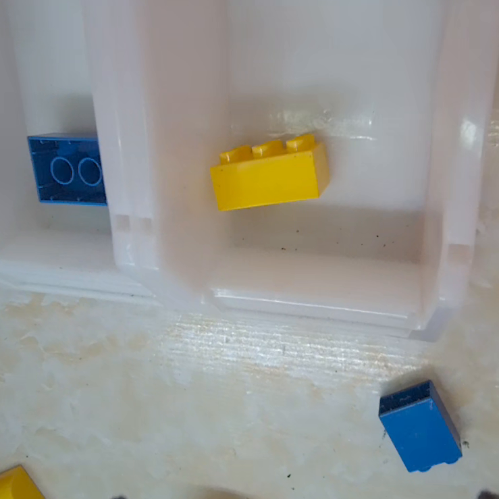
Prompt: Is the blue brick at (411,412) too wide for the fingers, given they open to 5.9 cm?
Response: No.

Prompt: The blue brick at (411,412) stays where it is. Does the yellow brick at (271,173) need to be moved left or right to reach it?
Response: Right.

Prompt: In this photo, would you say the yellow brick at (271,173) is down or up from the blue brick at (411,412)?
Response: Up.

